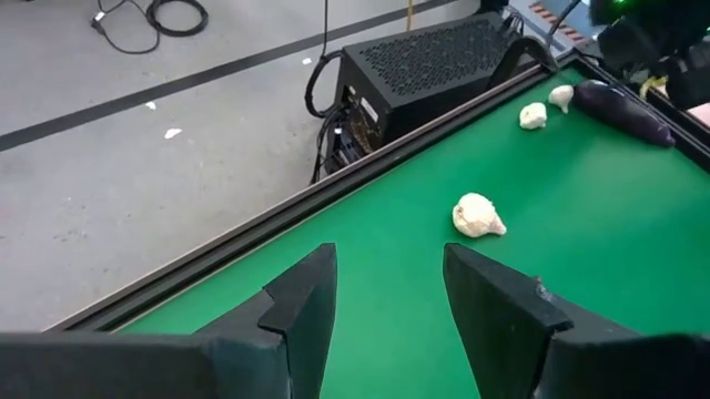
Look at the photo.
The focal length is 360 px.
Is there more horizontal room between the whitish garlic bulb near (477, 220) and the left edge of the photo than between it and the right edge?
[A] no
[B] yes
Answer: B
Would a small pan to the left move the whitish garlic bulb closer to the edge of the picture?
[A] yes
[B] no
Answer: A
